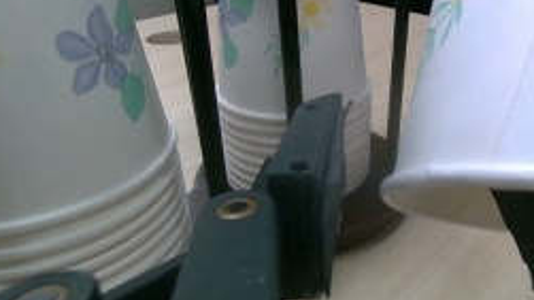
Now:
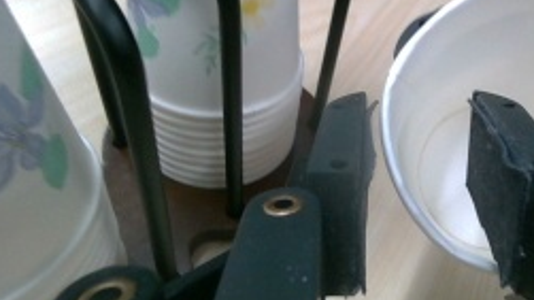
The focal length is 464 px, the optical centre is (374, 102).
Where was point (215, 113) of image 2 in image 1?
[282, 116]
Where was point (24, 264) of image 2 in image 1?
[95, 178]
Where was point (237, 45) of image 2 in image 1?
[293, 25]
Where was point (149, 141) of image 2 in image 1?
[208, 82]
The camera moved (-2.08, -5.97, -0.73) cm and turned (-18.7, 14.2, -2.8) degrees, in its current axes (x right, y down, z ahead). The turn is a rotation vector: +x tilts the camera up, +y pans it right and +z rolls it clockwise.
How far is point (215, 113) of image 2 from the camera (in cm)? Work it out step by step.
Match in image 1: (282, 116)
Lens distortion: small
With the camera's turn undone = (282, 116) rotated by (18.7, -14.2, 2.8) degrees = (148, -55)
Disparity in y = -55 - 113 = -168 px
Pixels from centre = -55 - 102 = -157 px
Depth = (focal length × move down - pixels from centre × move ahead) / disparity = (464 × (-5.97) - (-157) × (-0.73)) / (-168) = (-2770.08 - 114.61) / (-168) = -2884.69 / (-168) = 17.2 cm
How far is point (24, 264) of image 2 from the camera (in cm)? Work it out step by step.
Match in image 1: (95, 178)
Lens distortion: small
With the camera's turn undone = (95, 178) rotated by (18.7, -14.2, 2.8) degrees = (-96, 4)
Disparity in y = 4 - 264 = -260 px
Pixels from centre = 4 - 102 = -98 px
Depth = (focal length × move down - pixels from centre × move ahead) / disparity = (464 × (-5.97) - (-98) × (-0.73)) / (-260) = (-2770.08 - 71.54) / (-260) = -2841.62 / (-260) = 10.9 cm
